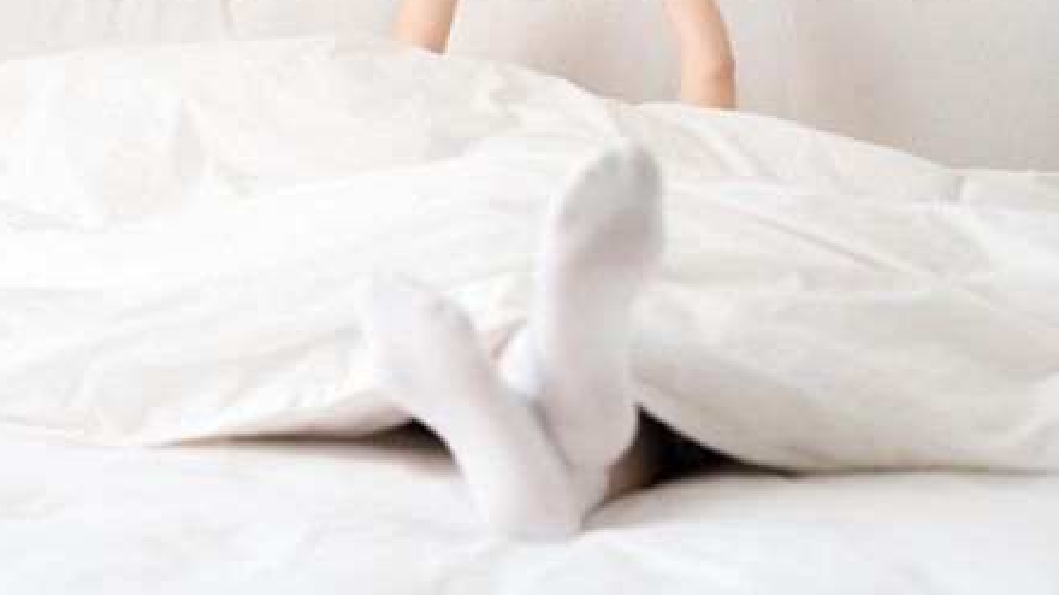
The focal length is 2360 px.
- what depth is the white sock at (590,307) at
[cm]
- 175 cm from the camera.
